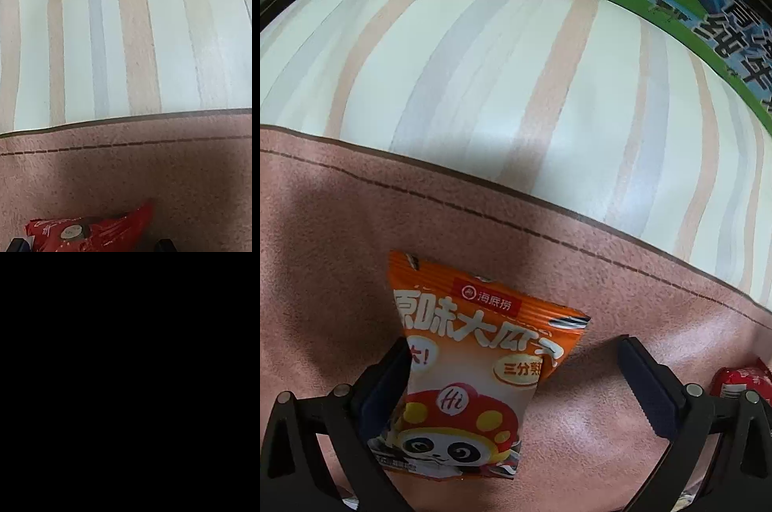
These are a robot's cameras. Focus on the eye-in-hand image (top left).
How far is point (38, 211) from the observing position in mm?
140

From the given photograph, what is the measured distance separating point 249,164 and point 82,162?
0.269ft

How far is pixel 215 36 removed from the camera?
4.95 inches

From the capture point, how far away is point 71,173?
0.138 meters

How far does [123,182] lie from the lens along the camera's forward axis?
5.07 inches

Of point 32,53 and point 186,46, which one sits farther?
point 32,53

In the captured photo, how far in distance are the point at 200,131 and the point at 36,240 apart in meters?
0.090

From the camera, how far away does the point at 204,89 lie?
0.123 metres

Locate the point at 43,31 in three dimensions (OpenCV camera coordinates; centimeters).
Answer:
(-4.8, -6.0, 15.4)

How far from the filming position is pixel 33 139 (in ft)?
0.479

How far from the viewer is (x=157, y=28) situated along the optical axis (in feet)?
0.441

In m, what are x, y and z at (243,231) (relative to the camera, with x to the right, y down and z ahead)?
(0.056, 0.045, 0.109)

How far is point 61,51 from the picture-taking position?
0.149 meters

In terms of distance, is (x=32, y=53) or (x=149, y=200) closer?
(x=149, y=200)

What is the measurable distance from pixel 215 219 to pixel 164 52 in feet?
0.273

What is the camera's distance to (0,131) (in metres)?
0.153

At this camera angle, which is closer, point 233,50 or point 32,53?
point 233,50

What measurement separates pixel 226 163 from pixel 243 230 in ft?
0.105

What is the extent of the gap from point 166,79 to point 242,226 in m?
0.078

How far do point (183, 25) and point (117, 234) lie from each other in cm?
10.5

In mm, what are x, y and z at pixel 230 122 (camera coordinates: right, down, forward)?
(48, -3, 118)
